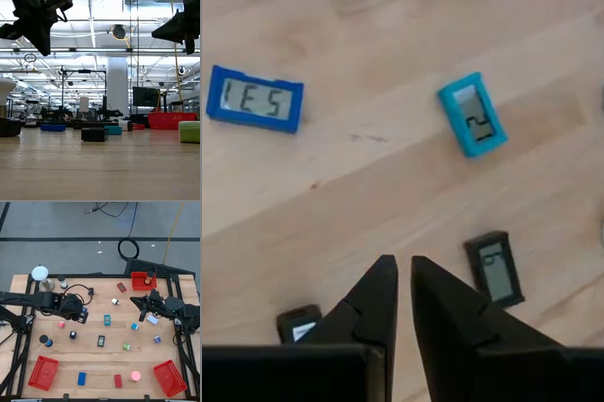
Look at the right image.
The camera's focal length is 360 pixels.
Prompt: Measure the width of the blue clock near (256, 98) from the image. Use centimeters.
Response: 3.3

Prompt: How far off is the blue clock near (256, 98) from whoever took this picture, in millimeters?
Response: 249

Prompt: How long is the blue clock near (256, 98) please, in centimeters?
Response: 6.2

